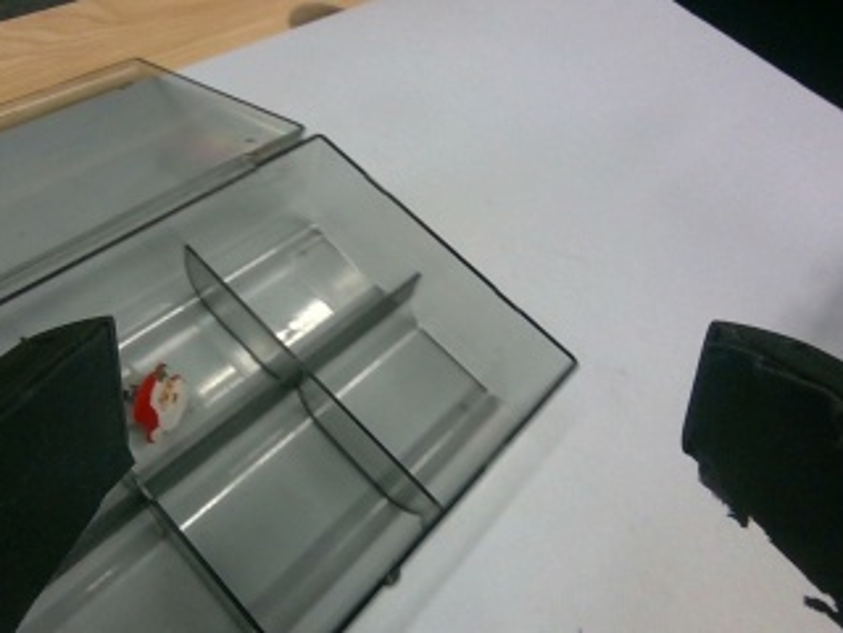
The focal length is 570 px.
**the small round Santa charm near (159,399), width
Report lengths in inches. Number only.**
0.7

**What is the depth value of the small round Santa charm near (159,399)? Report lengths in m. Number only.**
0.173

